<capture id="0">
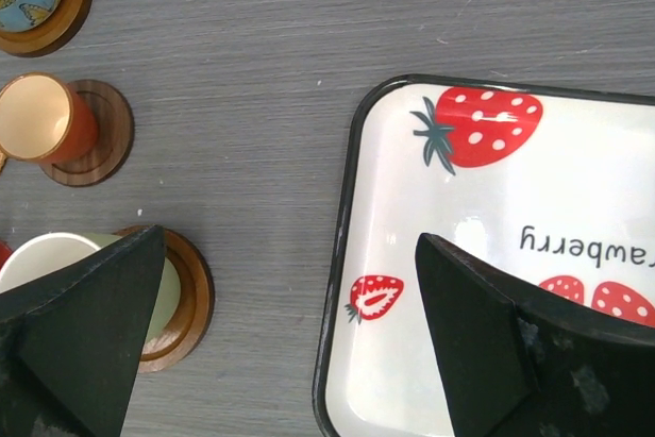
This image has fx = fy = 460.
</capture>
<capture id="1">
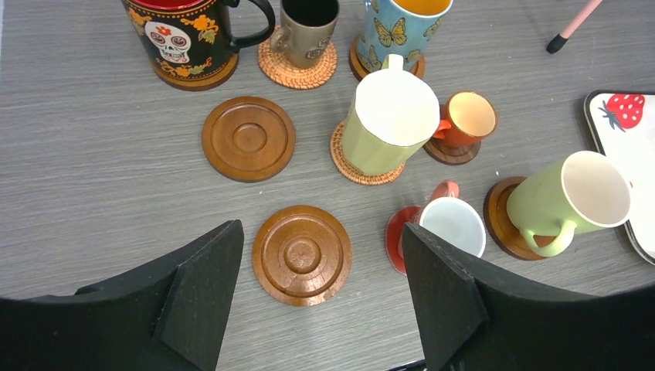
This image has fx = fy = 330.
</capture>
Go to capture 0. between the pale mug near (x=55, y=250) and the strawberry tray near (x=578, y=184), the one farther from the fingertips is the strawberry tray.
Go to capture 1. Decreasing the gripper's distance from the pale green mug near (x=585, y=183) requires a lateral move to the right.
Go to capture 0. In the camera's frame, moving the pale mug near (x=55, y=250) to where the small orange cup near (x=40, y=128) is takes 4.2 cm to the left, 7.8 cm up and 5.8 cm forward.
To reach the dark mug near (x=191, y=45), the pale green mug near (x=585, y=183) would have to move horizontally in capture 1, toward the left.
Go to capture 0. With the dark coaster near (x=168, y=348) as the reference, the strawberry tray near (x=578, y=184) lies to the right in the picture.
